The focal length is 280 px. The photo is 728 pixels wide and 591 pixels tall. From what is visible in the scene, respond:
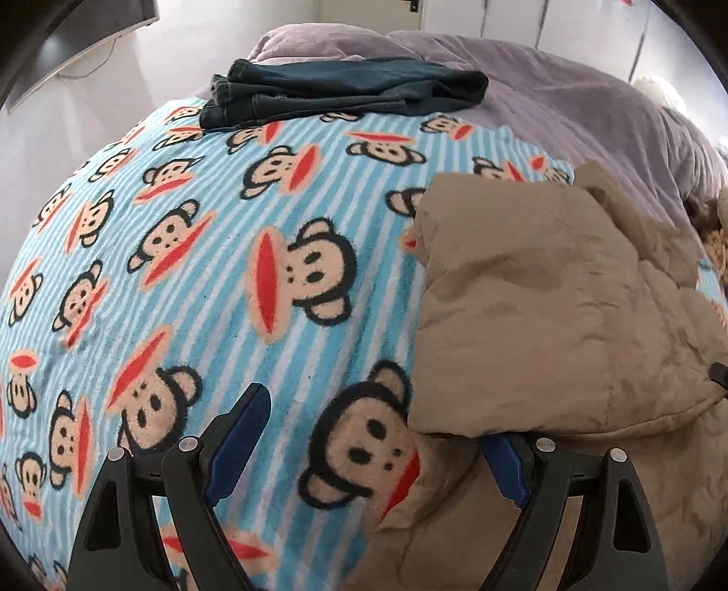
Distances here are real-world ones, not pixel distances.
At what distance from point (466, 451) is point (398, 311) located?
0.084 m

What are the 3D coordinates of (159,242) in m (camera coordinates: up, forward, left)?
(0.054, 0.174, 0.164)

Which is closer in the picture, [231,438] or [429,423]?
[231,438]

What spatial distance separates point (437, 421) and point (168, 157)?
14.48 inches

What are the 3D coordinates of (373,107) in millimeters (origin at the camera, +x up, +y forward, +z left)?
(261, 296, -10)

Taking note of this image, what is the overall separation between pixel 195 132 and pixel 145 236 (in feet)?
0.659

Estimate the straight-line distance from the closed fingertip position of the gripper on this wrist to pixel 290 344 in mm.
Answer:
45

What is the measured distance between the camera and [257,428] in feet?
0.312

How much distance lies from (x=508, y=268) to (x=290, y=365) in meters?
0.116

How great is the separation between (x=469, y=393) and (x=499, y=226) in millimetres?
84

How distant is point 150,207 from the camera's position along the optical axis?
0.194 metres

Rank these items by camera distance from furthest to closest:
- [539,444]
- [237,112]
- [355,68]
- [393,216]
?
[355,68], [237,112], [393,216], [539,444]

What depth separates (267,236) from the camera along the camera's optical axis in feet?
0.585

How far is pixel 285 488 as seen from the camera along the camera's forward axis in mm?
110

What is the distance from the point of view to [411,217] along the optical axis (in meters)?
0.193

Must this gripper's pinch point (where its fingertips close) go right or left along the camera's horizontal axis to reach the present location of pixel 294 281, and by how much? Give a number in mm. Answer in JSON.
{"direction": "left", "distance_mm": 42}

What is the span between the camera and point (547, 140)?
0.342 m

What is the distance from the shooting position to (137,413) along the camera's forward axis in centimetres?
11.6

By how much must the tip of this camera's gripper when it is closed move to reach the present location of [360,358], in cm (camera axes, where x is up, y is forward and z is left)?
(1.0, 1.3, 0.3)

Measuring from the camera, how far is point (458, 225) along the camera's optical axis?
0.132 meters

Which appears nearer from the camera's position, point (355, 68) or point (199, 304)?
point (199, 304)

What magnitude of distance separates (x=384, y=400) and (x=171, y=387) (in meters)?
0.119

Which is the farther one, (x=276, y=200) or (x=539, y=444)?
(x=276, y=200)

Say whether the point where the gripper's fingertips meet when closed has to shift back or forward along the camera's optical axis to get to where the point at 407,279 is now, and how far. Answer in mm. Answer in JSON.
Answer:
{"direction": "forward", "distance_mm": 37}

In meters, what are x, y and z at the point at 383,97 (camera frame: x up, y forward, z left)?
(0.281, 0.293, -0.024)

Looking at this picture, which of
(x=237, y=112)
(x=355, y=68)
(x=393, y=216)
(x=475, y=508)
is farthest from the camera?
(x=355, y=68)

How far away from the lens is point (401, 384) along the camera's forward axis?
0.138 m
